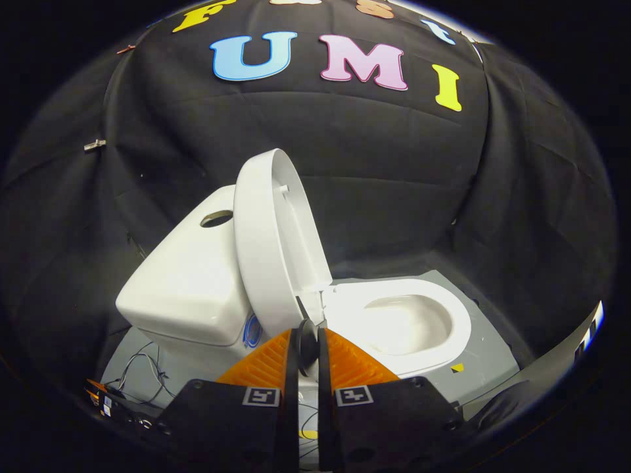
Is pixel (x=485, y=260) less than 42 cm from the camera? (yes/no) No.
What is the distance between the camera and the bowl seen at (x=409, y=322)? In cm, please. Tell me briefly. The bowl seen at (x=409, y=322) sits 61.2 cm from the camera.
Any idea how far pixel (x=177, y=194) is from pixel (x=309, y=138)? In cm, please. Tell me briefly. The actual distance between pixel (x=177, y=194) and pixel (x=309, y=138) is close to 65.8 cm.
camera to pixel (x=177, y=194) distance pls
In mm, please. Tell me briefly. Measured from the camera, pixel (x=177, y=194) is 821 mm away.
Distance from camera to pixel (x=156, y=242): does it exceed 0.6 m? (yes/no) Yes.
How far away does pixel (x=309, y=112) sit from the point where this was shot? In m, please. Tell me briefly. Along the camera's viewing axis, pixel (x=309, y=112) is 0.668 m out.
